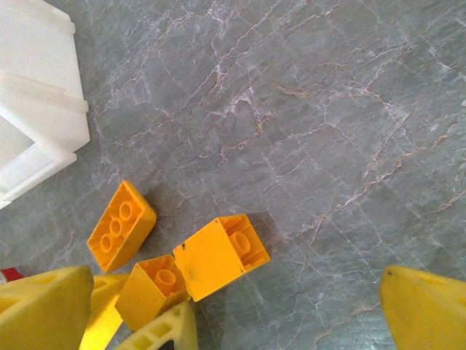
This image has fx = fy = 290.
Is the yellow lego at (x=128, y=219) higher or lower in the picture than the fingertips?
Higher.
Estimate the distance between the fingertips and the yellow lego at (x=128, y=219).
Roughly 131 millimeters.
